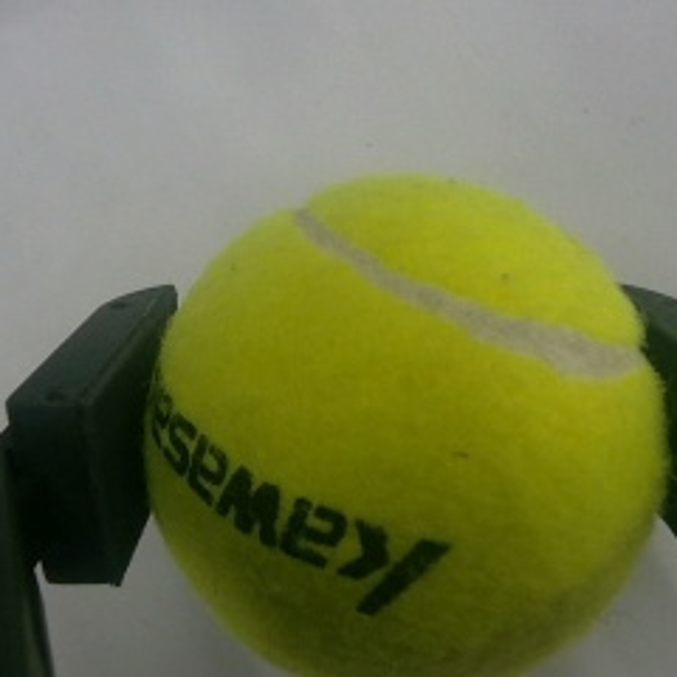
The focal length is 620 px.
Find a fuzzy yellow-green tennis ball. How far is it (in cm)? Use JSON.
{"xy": [404, 427], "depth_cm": 6.4}
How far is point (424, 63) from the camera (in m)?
0.132
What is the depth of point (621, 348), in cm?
7.5
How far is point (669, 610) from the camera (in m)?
0.113
